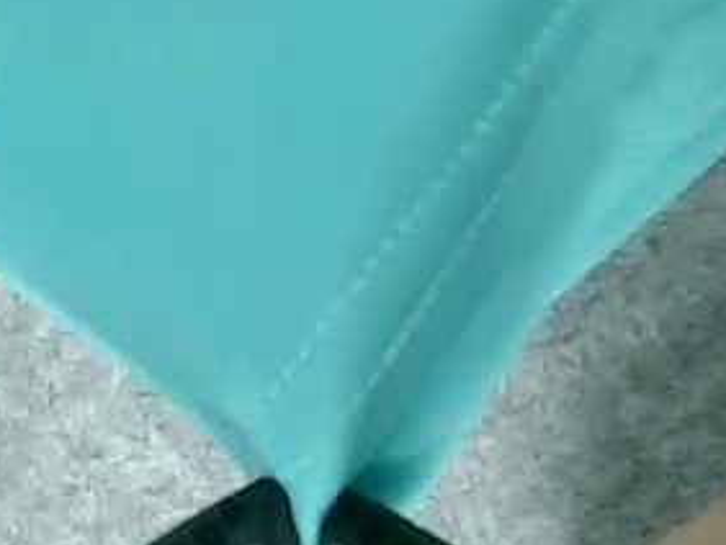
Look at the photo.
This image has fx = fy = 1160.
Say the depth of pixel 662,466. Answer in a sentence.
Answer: The depth of pixel 662,466 is 19.9 cm.
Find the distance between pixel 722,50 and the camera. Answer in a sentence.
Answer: Pixel 722,50 sits 16.0 cm from the camera.
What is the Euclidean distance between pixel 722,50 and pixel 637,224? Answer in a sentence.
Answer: Measured in 3D, the distance from pixel 722,50 to pixel 637,224 is 2.9 cm.
